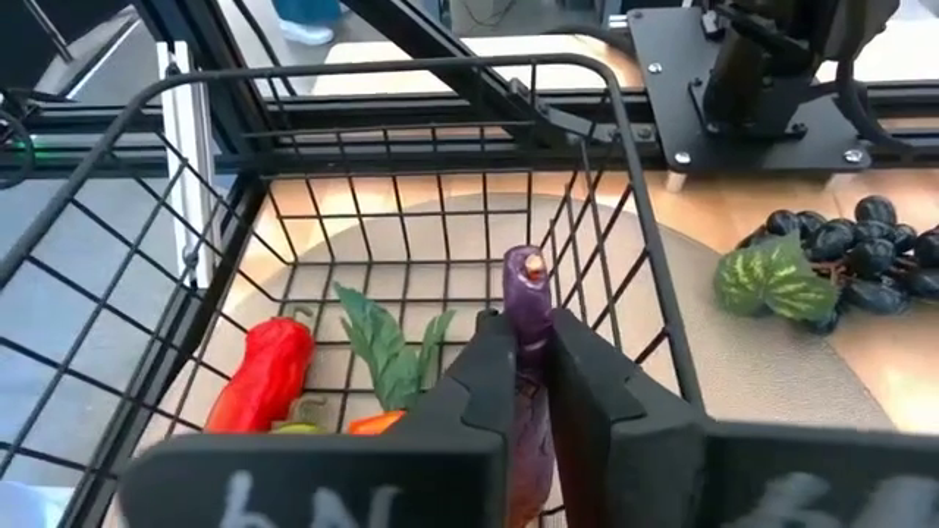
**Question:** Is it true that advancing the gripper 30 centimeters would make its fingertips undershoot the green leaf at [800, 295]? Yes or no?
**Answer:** No.

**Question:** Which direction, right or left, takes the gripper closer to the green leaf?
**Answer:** Right.

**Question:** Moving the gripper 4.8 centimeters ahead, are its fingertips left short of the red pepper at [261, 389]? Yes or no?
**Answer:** Yes.

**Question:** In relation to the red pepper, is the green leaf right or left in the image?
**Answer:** Right.

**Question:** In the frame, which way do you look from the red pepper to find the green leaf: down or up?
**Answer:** Up.

